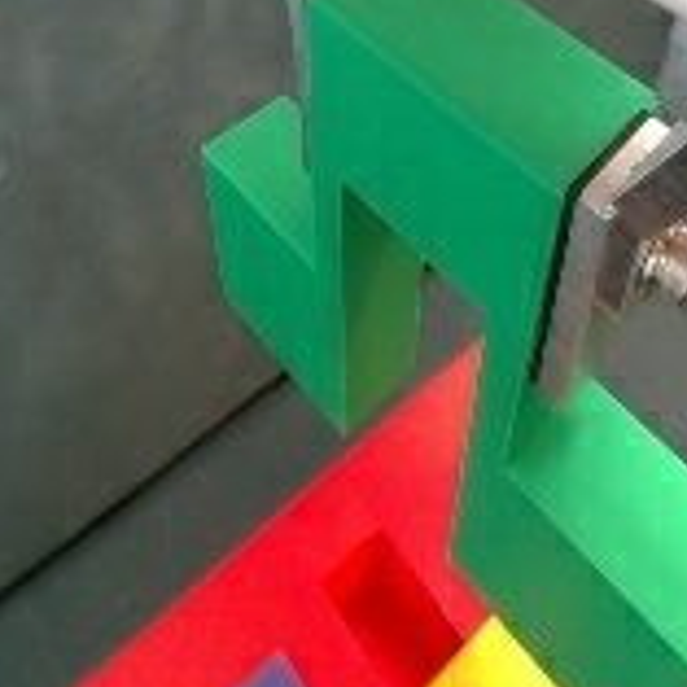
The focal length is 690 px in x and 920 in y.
The distance between the lens and the spot at pixel <290, 426> is 40.5 centimetres.
The distance between the lens and the spot at pixel <522, 10> is 13.3 centimetres.
The distance between the lens and the spot at pixel <514, 286> is 12.1 centimetres.
The distance between the lens and the spot at pixel <352, 606> is 32.2 centimetres.
The distance between the lens and the spot at pixel <448, 63> is 12.4 centimetres.
The distance between the lens and the spot at pixel <487, 168> is 11.5 centimetres.
